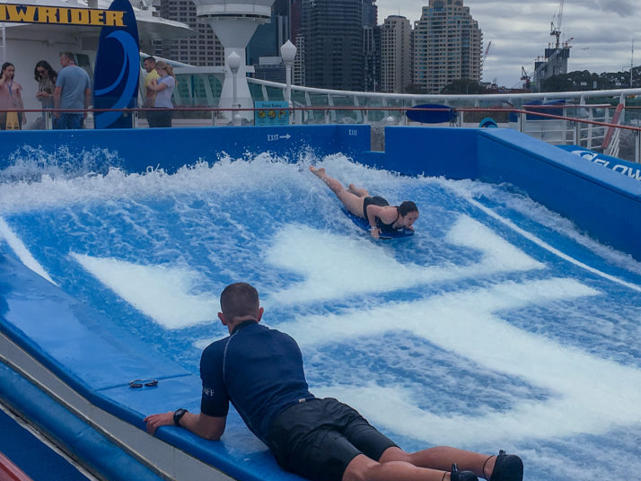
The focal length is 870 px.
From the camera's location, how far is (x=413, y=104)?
53.3ft

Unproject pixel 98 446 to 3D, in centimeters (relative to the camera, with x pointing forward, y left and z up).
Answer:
(422, 106, -99)

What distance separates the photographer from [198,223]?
30.9ft

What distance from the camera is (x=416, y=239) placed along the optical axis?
31.5 feet

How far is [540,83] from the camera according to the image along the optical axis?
1465 inches

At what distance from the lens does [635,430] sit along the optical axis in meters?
5.26

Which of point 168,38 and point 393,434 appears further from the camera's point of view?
point 168,38

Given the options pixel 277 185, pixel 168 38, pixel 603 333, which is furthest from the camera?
pixel 168 38

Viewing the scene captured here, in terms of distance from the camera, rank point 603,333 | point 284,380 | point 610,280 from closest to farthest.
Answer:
point 284,380 → point 603,333 → point 610,280

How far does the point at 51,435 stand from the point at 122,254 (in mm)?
3969

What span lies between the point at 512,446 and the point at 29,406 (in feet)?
8.77

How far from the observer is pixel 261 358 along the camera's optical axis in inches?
137

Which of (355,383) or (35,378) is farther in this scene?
(355,383)

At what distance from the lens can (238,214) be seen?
9.83 metres

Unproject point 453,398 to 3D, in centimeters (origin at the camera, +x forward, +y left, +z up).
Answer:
(566, -87, -103)

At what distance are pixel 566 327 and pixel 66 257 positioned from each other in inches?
178

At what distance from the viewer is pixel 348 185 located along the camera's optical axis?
11369mm

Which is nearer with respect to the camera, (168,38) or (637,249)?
(637,249)

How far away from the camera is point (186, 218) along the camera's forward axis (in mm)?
9481

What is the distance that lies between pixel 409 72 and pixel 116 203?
70.5 m

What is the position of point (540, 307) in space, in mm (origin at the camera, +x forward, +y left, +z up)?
(7889, -1993, -607)

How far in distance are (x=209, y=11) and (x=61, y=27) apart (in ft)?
28.2

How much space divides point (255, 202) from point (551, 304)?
12.7 ft
